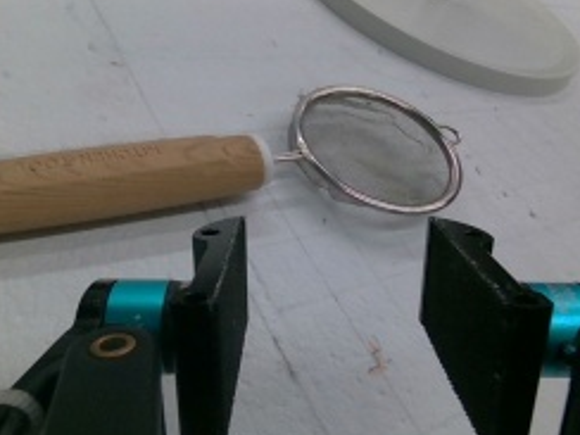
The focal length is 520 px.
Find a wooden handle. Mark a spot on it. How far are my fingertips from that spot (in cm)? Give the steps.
Where the fingertips would meet: pixel (331, 271), depth ≈ 11.4 cm
Wooden handle: pixel (55, 188), depth ≈ 13.9 cm
Ahead = object depth - fingertip depth = 13.9 - 11.4 = 2.5 cm
Right of the fingertips ≈ -7.2 cm
Down from the fingertips ≈ -2.1 cm
Straight-line distance = sqrt(ahead^2 + right^2 + down^2) = sqrt(2.5^2 + (-7.2)^2 + (-2.1)^2) = 7.9 cm
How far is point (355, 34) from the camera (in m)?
0.291
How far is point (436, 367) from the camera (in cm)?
15.7
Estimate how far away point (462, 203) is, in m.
0.217
